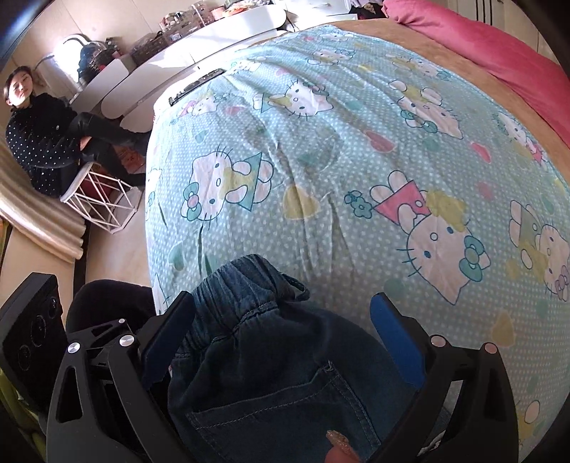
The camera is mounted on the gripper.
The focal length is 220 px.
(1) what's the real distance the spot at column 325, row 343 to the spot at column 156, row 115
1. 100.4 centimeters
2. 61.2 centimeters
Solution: 2.
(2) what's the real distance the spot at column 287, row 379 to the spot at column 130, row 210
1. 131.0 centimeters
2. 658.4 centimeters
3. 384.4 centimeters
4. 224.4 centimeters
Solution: 1.
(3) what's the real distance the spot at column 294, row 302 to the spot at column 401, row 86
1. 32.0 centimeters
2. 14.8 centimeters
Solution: 1.
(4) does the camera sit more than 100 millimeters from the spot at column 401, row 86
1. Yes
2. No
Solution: 1.
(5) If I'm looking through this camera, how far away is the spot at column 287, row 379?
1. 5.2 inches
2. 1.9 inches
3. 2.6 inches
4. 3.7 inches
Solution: 4.
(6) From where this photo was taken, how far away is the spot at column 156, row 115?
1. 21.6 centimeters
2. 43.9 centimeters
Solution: 2.
